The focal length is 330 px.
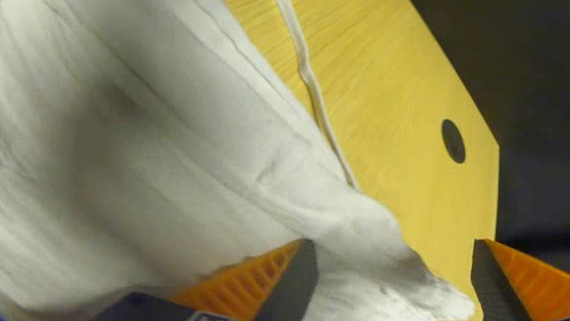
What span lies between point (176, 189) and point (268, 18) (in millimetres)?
130

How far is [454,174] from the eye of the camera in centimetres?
30.1

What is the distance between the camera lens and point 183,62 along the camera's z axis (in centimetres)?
13.3

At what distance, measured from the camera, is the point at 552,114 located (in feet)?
1.093

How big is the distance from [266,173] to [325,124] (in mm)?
63

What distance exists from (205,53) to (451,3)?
33.3 cm

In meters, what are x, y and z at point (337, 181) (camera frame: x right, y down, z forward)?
(0.026, 0.012, 0.164)

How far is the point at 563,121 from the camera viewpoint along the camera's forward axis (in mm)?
328

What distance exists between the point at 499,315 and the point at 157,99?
159 millimetres

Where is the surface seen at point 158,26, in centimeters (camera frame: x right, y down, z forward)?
(-6.1, -6.2, 12.9)

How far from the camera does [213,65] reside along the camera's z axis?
0.462ft

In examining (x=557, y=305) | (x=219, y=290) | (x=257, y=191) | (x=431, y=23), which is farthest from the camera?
(x=431, y=23)

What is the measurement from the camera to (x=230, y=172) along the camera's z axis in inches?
5.40

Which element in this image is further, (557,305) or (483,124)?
(483,124)

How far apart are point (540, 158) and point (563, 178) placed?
60 mm

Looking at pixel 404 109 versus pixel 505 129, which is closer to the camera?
pixel 404 109

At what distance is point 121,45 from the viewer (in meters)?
0.118

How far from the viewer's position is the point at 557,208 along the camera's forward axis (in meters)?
0.404

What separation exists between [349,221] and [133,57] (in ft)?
0.436

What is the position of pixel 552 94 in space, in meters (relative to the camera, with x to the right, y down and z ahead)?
(0.346, -0.087, 0.311)

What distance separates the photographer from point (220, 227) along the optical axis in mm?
132

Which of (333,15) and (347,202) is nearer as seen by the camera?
(347,202)

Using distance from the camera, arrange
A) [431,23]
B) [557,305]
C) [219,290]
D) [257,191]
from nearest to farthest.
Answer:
[557,305] < [219,290] < [257,191] < [431,23]
